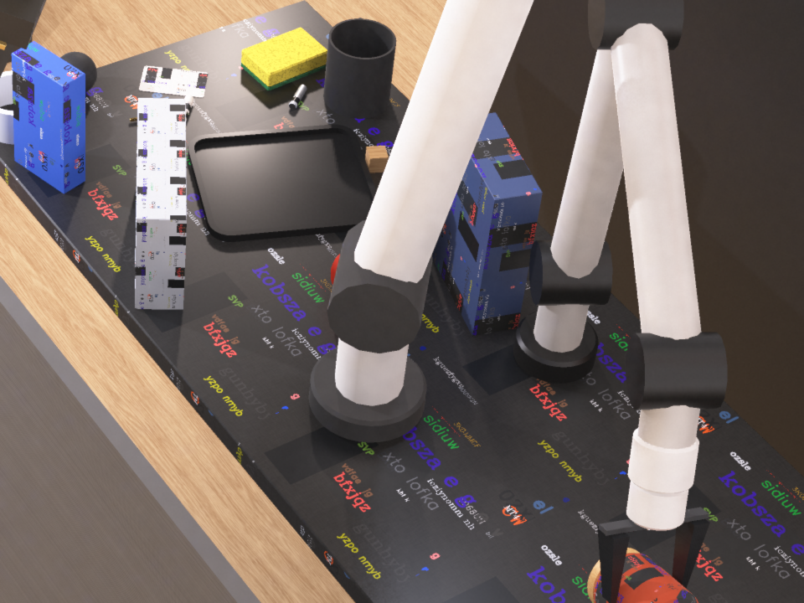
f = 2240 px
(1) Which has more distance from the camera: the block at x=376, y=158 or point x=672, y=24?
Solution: block at x=376, y=158
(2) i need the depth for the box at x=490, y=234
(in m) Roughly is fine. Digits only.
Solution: 2.6
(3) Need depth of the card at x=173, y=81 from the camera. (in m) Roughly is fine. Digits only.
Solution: 3.0
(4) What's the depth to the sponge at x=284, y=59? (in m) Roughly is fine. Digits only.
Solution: 3.0
